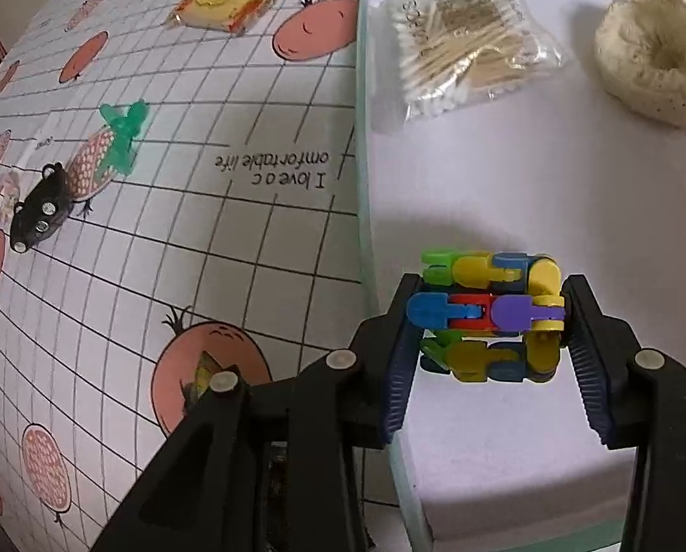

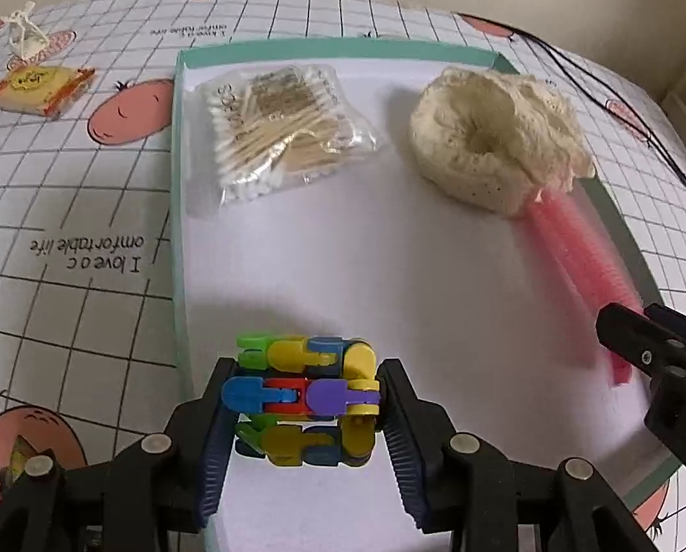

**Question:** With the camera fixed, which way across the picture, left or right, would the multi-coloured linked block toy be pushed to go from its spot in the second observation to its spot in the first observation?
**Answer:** right

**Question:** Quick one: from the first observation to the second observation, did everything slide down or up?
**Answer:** down

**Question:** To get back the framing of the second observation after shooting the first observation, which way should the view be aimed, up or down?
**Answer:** up

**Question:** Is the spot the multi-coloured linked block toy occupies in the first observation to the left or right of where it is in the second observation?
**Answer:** right

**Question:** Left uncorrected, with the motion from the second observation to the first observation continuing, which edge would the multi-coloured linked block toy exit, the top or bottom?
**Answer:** top

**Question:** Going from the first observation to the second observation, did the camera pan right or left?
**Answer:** right

